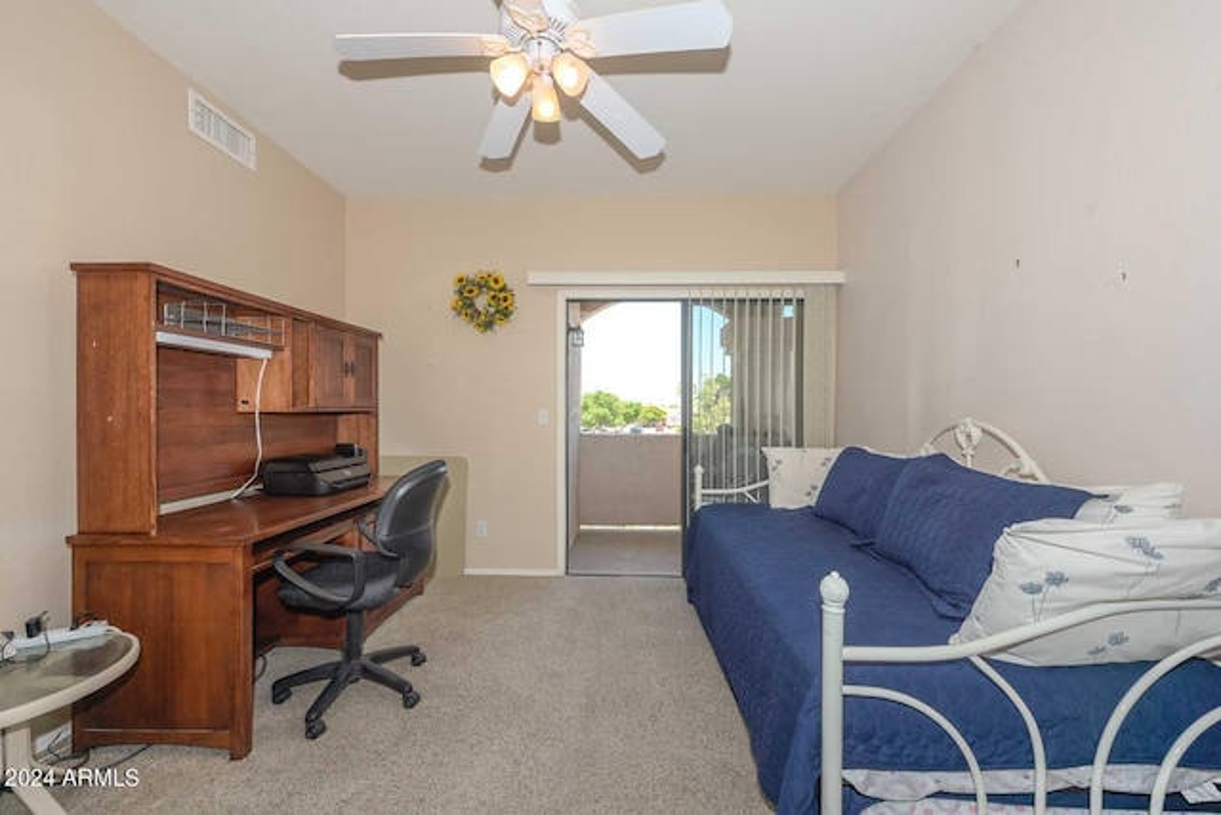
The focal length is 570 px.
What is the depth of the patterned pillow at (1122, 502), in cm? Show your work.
Endpoints: (1080, 508), (1182, 501)
Physical size ≈ 25.4 cm
Size in the image = √((1182 - 1080)² + (508 - 501)²) = 102 px
Depth = focal length · physical size / size in the image = 570 · 25.4 / 102 = 141.9 cm
